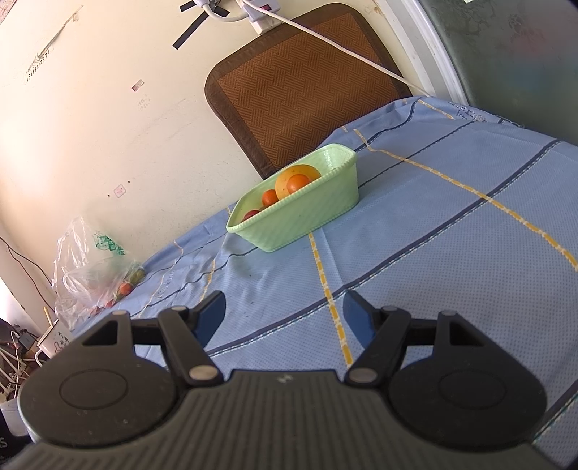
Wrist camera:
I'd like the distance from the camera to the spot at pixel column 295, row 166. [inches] 13.3 inches or so.
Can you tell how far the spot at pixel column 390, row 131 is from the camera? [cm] Maybe 45.0 centimetres.
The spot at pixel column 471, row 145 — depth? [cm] I'd say 25.3 centimetres.
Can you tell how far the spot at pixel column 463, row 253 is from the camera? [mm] Somewhere near 154 millimetres.
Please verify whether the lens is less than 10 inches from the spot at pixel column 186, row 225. Nope
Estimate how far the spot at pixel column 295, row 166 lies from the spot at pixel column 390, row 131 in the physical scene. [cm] Around 24.1 centimetres.
